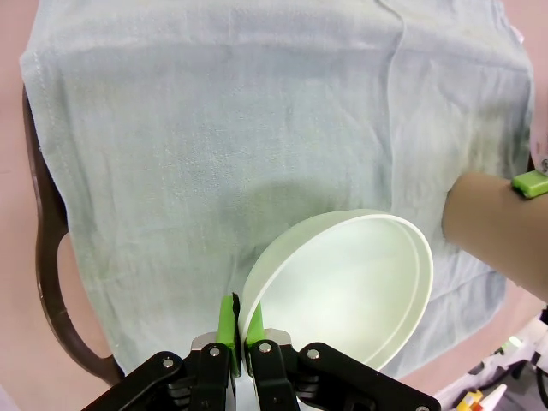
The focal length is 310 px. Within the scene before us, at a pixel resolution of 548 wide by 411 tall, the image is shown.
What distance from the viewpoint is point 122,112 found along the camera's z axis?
0.449ft

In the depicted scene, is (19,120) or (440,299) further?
(440,299)

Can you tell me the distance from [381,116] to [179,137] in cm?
12.5

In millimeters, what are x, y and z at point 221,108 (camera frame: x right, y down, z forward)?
(-24, -54, 154)

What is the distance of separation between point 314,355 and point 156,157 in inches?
4.70

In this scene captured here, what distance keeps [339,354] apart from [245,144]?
11.5 centimetres

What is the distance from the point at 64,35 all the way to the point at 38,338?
19.2 cm

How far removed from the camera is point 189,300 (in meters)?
0.182

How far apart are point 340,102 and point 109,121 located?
12.8 centimetres

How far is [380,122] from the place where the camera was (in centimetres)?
18.6

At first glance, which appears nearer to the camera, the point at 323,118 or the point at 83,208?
the point at 83,208

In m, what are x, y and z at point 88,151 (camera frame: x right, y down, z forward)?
(-0.090, -0.030, 0.137)

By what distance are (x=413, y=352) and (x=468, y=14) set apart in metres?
0.319

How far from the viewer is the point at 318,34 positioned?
148 millimetres

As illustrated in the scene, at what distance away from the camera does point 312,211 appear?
190 mm

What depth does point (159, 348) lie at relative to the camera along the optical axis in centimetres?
18.5

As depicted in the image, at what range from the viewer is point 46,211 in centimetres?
12.8

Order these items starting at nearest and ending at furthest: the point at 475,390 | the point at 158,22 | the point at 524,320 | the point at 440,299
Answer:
the point at 158,22, the point at 440,299, the point at 524,320, the point at 475,390

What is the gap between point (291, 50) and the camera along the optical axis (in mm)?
150

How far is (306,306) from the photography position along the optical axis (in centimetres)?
17.1

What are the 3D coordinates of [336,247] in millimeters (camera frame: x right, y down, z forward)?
(37, 19, 162)

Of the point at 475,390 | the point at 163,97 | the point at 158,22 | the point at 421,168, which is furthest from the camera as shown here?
the point at 475,390
